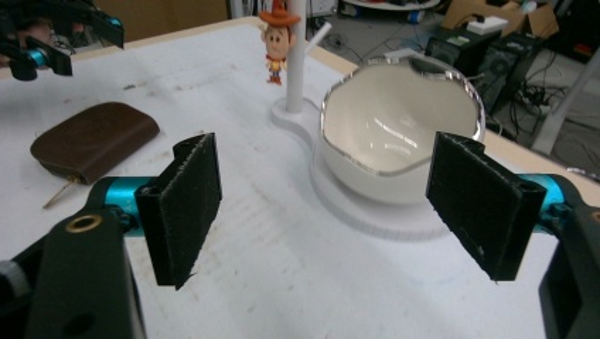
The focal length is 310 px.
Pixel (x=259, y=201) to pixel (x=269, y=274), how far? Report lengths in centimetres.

7.6

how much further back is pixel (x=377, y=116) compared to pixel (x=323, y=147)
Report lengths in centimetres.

4.7

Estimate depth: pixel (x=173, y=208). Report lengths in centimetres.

7.7

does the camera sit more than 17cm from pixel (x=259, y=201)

Yes

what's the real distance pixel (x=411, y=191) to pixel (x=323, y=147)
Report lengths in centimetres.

7.9

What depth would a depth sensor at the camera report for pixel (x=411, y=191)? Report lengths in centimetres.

23.2

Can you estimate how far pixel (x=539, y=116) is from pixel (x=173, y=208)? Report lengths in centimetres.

198.5

